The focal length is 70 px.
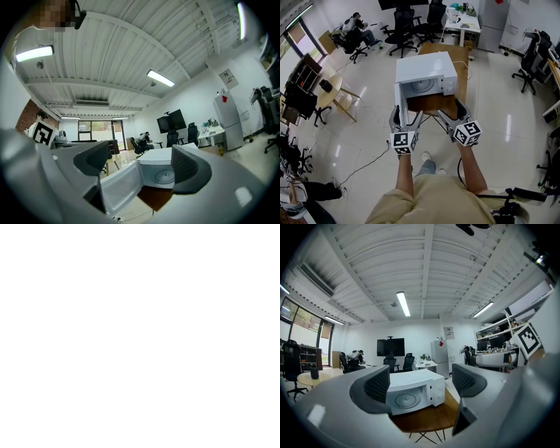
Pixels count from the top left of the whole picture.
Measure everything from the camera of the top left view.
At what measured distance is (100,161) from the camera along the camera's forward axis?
0.057 meters

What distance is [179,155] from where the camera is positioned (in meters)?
0.058

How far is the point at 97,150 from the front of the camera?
0.186 ft

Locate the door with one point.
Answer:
(114, 188)

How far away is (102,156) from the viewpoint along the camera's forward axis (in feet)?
0.206
